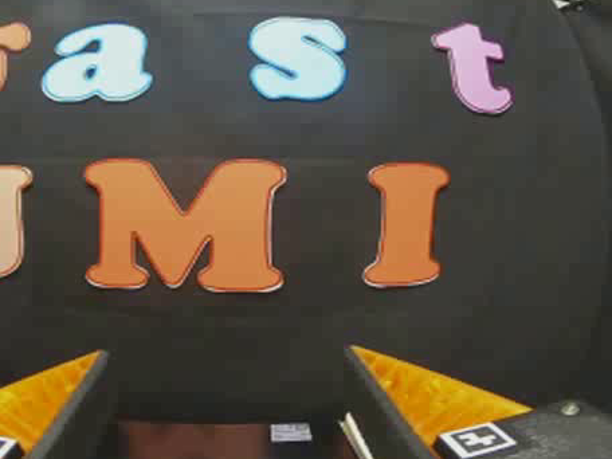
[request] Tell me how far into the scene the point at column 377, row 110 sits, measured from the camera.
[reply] Roughly 86.5 cm.
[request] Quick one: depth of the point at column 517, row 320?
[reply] Roughly 94.6 cm.
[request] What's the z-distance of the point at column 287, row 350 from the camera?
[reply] Roughly 84.7 cm.
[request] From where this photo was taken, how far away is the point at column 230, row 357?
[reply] Roughly 82.8 cm.
